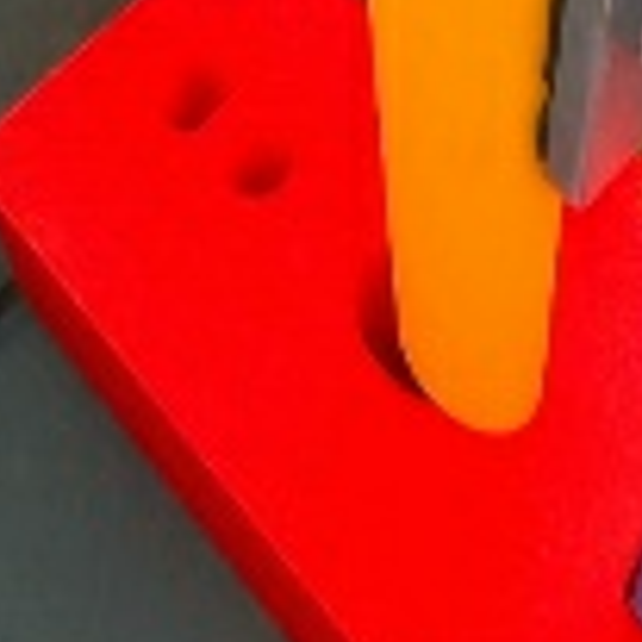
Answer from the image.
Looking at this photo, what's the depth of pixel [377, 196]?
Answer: Around 22.7 centimetres
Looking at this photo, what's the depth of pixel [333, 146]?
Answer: Around 23.5 centimetres
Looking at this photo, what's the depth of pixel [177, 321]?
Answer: Around 21.7 centimetres
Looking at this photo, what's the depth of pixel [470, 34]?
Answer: Around 12.5 centimetres
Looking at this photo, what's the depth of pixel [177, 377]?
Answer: Around 21.2 centimetres
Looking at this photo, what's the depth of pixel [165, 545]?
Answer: Around 25.0 centimetres
